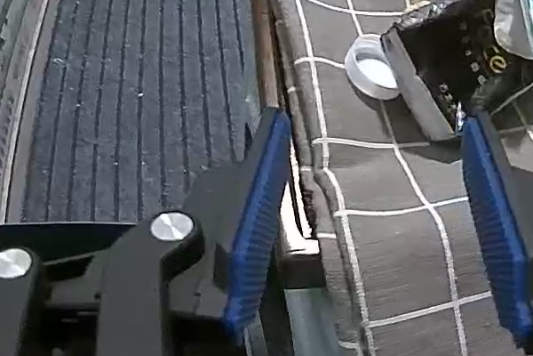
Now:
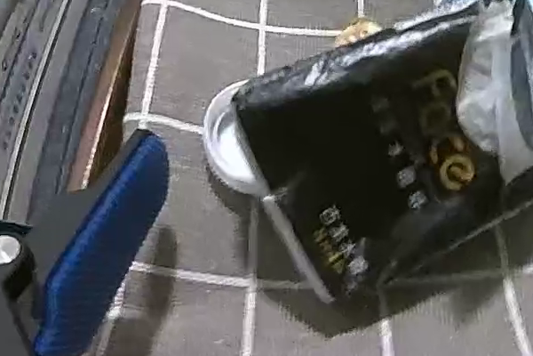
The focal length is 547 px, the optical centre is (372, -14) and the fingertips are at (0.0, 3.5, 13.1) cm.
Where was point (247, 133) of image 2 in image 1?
[404, 42]
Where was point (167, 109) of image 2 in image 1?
[322, 54]
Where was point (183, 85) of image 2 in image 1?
[324, 42]
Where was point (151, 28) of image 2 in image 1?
[295, 10]
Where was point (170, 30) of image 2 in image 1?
[306, 11]
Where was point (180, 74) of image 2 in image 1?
[320, 36]
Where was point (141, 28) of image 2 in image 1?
[287, 10]
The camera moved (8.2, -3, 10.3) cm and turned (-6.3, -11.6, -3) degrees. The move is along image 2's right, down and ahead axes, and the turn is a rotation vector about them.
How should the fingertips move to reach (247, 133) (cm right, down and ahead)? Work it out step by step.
Same point in image 1: (404, 42)
Lens distortion: small
With the camera's turn undone = (404, 42) rotated by (6.3, 11.6, 3) degrees = (516, -13)
Shift in x = 516 − 247 = 269 px
Pixels from centre = 516 − 372 = 144 px
Depth = (focal length × move right − pixels from centre × move ahead) / shift = (547 × 8.2 − 144 × 10.3) / 269 = (4485.4 − 1483.2) / 269 = 3002.2 / 269 = 11.2 cm
Right of the camera ≈ -2.7 cm
Down from the camera ≈ 3.2 cm
From the fingertips = (right, down, depth) − fingertips = (-2.7, 3.2, 11.2) − (0.0, 3.5, 13.1) = (-2.7, -0.3, -1.9) cm
If I closed now, would that point be between the fingertips? maybe
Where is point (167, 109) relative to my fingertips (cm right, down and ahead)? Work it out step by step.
Same point in image 1: (322, 54)
Lens distortion: large, but it has little effect on this depth
With the camera's turn undone = (322, 54) rotated by (6.3, 11.6, 3) degrees = (431, -6)
Shift in x = 431 − 167 = 264 px
Pixels from centre = 431 − 372 = 59 px
Depth = (focal length × move right − pixels from centre × move ahead) / shift = (547 × 8.2 − 59 × 10.3) / 264 = (4485.4 − 607.7) / 264 = 3877.7 / 264 = 14.7 cm
Right of the camera ≈ -5.9 cm
Down from the camera ≈ 3.5 cm
From the fingertips = (right, down, depth) − fingertips = (-5.9, 3.5, 14.7) − (0.0, 3.5, 13.1) = (-5.9, 0.0, 1.6) cm
If I closed now, would that point be between the fingertips? no
